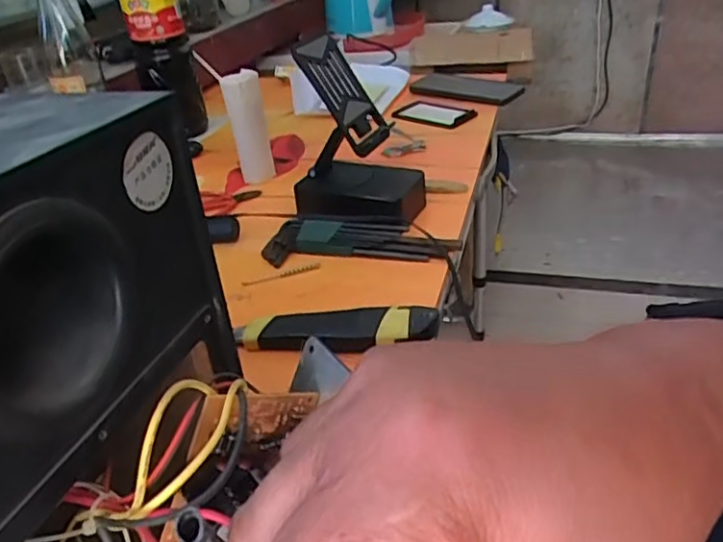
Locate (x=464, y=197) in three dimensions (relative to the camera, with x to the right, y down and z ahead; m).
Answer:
(0.112, -0.080, 0.658)

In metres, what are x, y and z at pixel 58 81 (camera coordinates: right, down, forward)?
(-0.349, -0.218, 0.699)

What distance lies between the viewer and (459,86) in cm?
95.8

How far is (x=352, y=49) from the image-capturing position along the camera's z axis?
131.9 cm

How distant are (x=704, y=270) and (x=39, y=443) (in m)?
1.459

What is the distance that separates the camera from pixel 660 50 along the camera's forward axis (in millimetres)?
1528

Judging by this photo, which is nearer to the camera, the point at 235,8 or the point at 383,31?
the point at 235,8

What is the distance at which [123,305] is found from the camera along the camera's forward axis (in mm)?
209

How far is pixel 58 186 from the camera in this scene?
0.177m

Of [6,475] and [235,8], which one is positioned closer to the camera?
[6,475]

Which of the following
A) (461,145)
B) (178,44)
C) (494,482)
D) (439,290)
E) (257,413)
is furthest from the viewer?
(178,44)

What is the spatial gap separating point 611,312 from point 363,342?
3.439 ft

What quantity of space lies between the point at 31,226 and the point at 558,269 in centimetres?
142.4

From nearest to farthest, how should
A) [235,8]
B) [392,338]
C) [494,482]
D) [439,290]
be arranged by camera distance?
1. [494,482]
2. [392,338]
3. [439,290]
4. [235,8]

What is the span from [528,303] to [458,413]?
1.315 metres

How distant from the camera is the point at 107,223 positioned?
197 mm

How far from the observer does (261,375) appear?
44.6 cm

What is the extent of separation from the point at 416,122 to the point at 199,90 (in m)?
0.326

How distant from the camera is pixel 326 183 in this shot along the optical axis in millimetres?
609

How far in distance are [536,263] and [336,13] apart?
0.771 m

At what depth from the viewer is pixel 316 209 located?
1.933 feet

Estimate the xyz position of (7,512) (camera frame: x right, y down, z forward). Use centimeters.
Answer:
(-10.1, 6.9, 17.3)

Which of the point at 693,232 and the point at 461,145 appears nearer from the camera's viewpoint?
the point at 461,145
